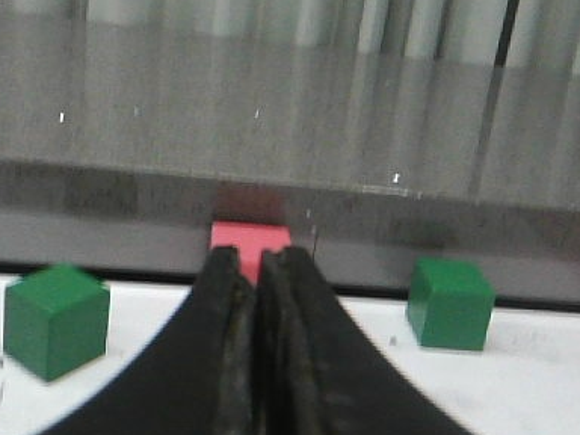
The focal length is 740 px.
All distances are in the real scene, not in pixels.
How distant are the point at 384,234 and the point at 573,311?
0.612 ft

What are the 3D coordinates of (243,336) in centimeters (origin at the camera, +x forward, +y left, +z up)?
(10.3, 0.6, -1.6)

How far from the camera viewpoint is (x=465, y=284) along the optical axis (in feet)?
1.84

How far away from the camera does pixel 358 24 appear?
117.5cm

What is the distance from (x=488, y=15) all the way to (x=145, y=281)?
0.82 m

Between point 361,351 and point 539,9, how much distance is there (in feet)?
4.03

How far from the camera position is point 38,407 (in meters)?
0.45

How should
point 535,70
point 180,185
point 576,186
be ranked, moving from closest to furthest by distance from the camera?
point 180,185 → point 576,186 → point 535,70

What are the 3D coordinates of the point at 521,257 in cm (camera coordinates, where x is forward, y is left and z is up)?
(62.7, -19.1, -3.2)

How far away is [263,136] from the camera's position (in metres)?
0.67

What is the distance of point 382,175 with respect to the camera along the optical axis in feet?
2.03

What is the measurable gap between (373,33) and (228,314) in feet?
3.65

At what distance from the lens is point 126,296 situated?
57.6cm

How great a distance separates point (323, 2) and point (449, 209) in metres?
0.62

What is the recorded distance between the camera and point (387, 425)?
0.07 meters

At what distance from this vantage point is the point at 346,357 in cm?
8.8

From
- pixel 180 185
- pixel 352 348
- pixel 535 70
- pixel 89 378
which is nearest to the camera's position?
pixel 352 348

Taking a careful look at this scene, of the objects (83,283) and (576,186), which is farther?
(576,186)

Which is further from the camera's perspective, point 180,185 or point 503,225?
point 503,225

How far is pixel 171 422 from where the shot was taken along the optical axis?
2.77 inches

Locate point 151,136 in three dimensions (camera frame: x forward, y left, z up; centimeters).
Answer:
(62.9, 11.9, 6.9)

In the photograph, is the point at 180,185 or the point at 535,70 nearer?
the point at 180,185

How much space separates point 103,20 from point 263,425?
1062 mm
